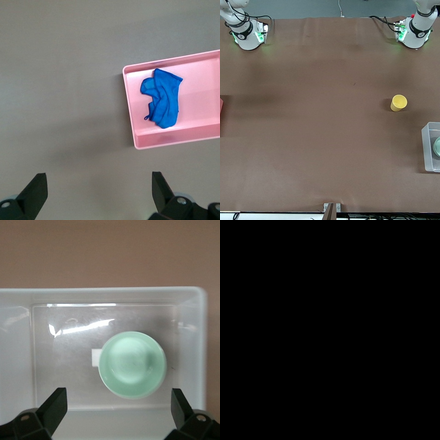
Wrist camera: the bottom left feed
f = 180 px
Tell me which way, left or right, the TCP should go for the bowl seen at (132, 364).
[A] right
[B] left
[A] right

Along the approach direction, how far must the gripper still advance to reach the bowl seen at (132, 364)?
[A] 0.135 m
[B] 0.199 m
[B] 0.199 m

